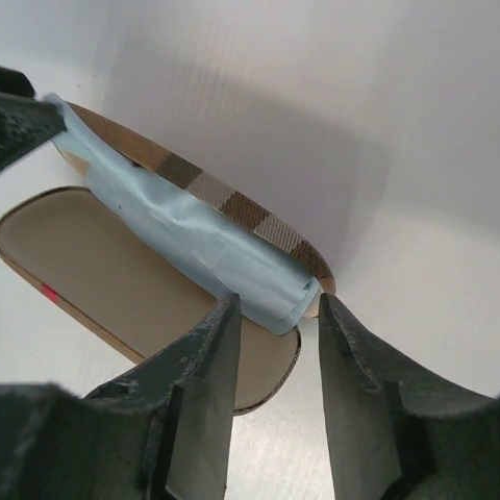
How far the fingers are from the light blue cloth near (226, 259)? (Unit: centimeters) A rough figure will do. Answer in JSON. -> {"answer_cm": 6}
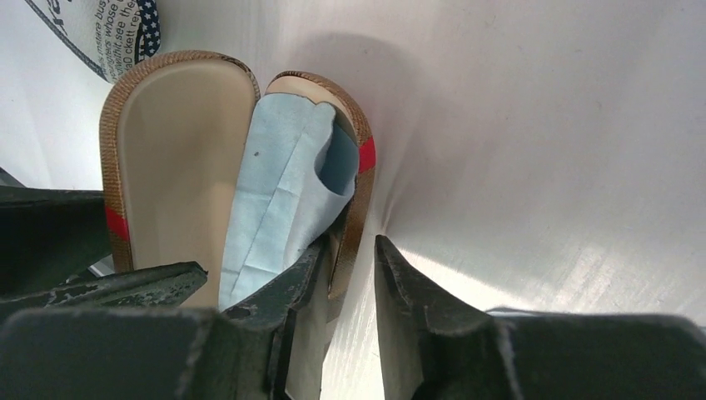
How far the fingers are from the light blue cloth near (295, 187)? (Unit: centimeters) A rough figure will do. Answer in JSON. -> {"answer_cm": 4}
